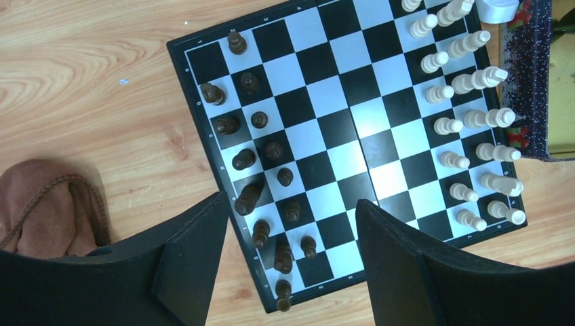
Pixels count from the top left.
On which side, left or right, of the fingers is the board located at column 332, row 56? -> Confirmed: right.
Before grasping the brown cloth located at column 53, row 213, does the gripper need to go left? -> yes
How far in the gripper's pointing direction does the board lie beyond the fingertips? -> About 6.7 in, forward only.
